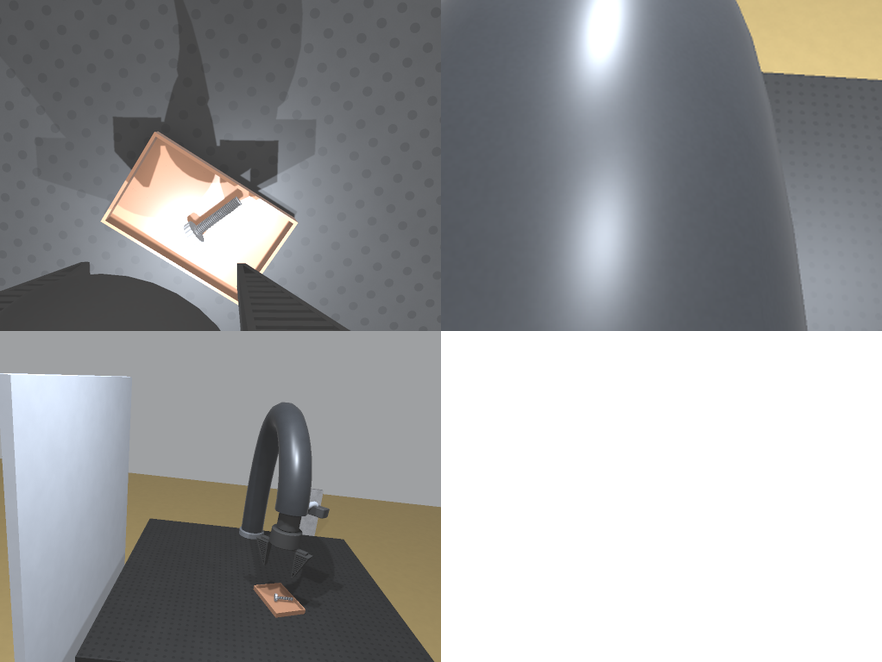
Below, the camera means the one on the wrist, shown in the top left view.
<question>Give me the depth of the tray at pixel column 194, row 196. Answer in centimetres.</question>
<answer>It's 22.9 cm away.</answer>
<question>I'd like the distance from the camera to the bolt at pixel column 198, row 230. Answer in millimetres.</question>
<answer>It's 219 mm away.</answer>
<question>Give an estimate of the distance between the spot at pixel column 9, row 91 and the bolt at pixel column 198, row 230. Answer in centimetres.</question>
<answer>I get 18.0 cm.</answer>
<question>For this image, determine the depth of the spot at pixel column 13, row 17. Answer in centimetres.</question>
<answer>I'd estimate 21.7 cm.</answer>
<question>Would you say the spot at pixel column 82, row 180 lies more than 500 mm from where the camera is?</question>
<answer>nope</answer>
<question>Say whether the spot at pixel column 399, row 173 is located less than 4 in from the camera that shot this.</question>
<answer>nope</answer>
